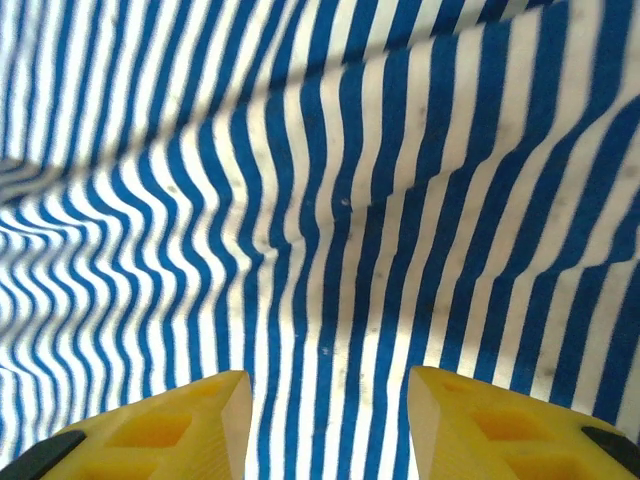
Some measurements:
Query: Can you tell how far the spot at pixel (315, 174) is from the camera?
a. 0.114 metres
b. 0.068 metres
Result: a
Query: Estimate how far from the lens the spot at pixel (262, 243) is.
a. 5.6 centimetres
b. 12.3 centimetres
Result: b
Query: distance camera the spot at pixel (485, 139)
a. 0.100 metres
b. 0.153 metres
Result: a
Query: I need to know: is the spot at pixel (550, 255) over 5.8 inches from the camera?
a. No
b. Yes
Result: a
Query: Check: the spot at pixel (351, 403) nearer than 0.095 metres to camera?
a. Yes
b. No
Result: b
